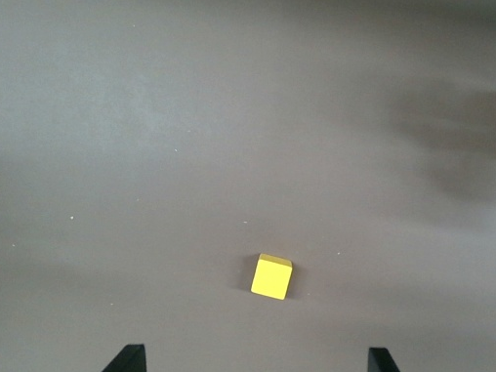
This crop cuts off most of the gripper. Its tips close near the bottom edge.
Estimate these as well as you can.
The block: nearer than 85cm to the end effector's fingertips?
yes
